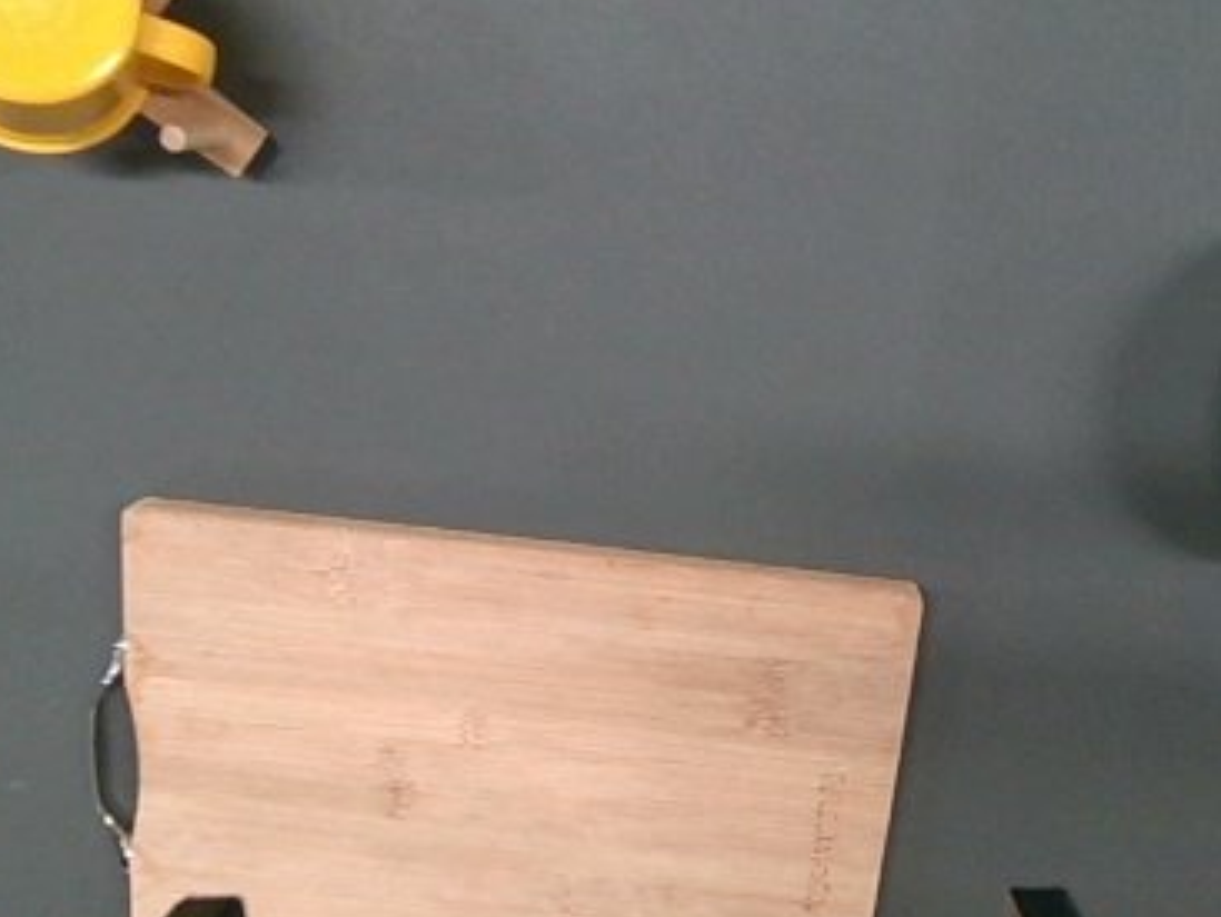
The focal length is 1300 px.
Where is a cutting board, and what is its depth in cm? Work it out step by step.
Location: (538, 791)
Opposite edges: (138, 748), (884, 832)
Apparent size = √((884 − 138)² + (832 − 748)²) = 751 px
True size ≈ 32.2 cm
Distance = focal length × true size ÷ apparent size = 1300 × 32.2 ÷ 751 = 55.7 cm
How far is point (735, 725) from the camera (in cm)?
54.0
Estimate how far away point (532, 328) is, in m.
0.51
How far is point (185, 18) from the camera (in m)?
0.49
